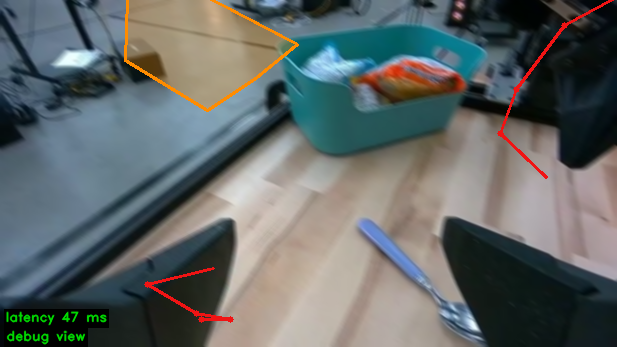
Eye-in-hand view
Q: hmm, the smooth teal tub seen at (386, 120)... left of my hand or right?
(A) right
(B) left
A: A
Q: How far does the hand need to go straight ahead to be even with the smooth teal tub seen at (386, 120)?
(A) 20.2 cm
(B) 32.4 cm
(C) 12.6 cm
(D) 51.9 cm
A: B
